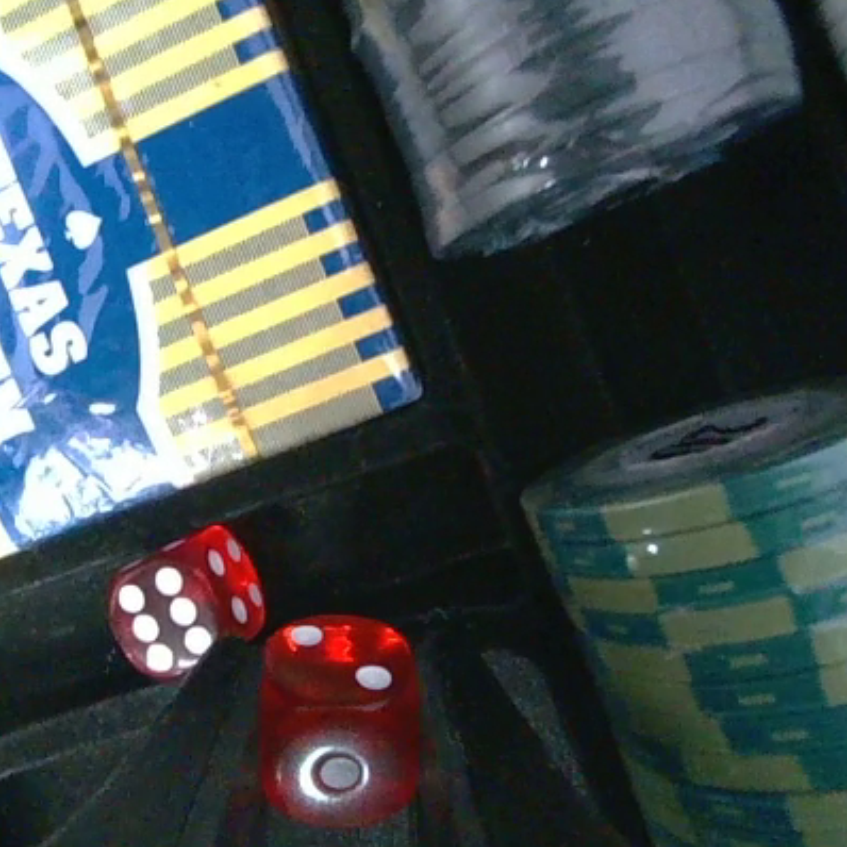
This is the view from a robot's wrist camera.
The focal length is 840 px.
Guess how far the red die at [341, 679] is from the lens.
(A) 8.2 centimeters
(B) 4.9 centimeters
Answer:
A
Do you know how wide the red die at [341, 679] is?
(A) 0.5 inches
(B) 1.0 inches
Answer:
A
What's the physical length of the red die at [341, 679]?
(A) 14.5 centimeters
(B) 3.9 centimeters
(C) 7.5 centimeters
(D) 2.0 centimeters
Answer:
D
